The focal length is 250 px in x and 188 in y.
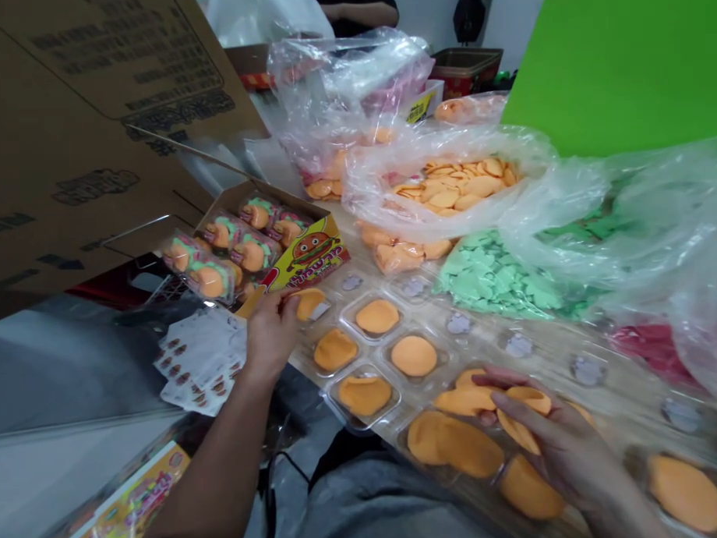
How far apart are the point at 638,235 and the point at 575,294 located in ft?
0.434

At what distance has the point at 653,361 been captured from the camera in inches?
10.95

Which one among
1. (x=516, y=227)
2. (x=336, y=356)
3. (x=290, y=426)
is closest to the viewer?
(x=516, y=227)

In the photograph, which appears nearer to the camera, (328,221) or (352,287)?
(328,221)

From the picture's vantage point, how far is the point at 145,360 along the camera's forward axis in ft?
2.495

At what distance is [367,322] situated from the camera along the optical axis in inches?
14.66

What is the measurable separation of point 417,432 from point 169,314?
1.119 m

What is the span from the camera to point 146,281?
1.328m

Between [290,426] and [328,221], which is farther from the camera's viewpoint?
[290,426]

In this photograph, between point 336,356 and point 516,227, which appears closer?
point 516,227

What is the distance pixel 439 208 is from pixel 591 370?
0.381 meters

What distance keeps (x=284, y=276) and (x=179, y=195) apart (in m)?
0.327

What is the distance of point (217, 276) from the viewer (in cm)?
33.0

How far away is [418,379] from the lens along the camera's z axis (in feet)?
1.026

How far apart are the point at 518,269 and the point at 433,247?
0.137m

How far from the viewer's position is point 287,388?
0.950m

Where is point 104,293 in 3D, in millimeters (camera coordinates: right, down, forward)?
(-1092, 139, 1132)

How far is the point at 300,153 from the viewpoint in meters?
0.518

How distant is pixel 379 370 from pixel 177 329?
755 millimetres

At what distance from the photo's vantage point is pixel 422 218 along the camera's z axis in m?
0.341

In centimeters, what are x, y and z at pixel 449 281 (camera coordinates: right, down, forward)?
(14.5, 2.6, 37.7)

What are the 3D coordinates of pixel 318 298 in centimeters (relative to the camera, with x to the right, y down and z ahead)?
(-5.7, 5.7, 36.0)

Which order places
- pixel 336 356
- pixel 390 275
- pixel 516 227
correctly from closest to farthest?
1. pixel 516 227
2. pixel 336 356
3. pixel 390 275
